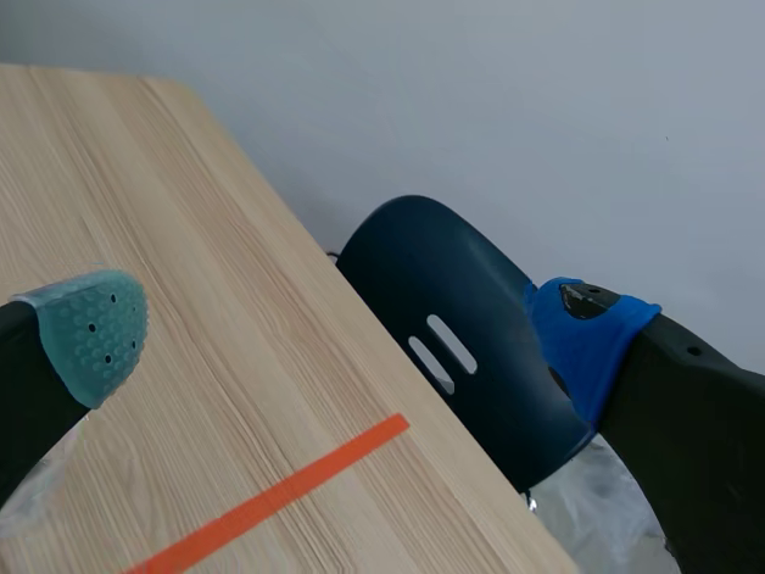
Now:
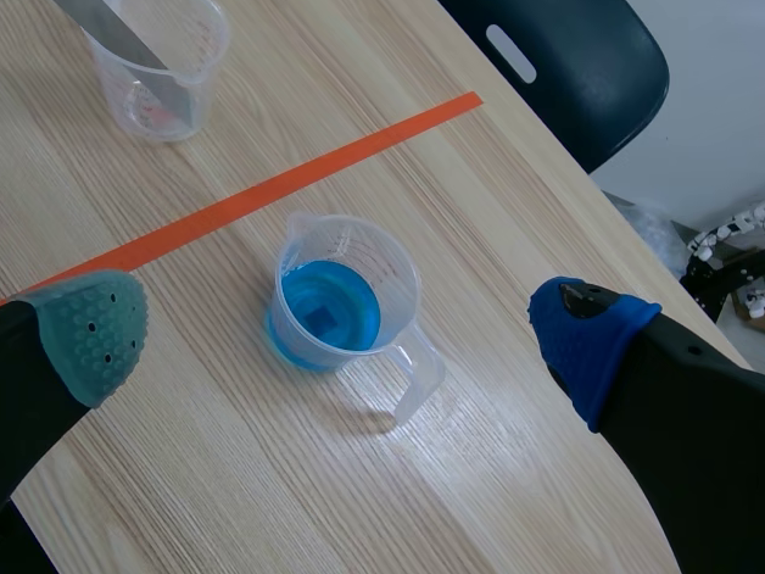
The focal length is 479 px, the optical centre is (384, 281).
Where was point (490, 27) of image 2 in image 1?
[430, 317]
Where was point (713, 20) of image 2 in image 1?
[649, 287]
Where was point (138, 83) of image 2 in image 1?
out of view
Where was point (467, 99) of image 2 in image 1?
[391, 423]
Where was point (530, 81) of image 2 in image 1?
[472, 371]
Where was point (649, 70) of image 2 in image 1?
hidden
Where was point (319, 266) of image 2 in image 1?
out of view
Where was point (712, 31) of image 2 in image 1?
[650, 296]
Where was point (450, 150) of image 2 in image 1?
[364, 498]
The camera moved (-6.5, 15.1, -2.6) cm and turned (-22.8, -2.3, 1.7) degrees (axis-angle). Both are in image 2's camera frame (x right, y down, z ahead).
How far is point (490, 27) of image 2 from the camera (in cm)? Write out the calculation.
Same point in image 1: (430, 317)
Lens distortion: small
Without the rotation = (430, 317) rotated by (22.8, 2.3, -1.7) degrees = (451, 119)
Parallax in y = 119 - 27 = 92 px
Pixels from centre = 119 - 281 = -162 px
Depth = (focal length * move down - pixels from centre * move ahead) / parallax = (479 * 15.1 - (-162) * (-2.6)) / 92 = (7232.9 - 421.2) / 92 = 6811.7 / 92 = 74.0 cm
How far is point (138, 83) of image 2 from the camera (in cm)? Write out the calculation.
Same point in image 1: out of view, so can't triangulate
Estimated depth: about 30.6 cm
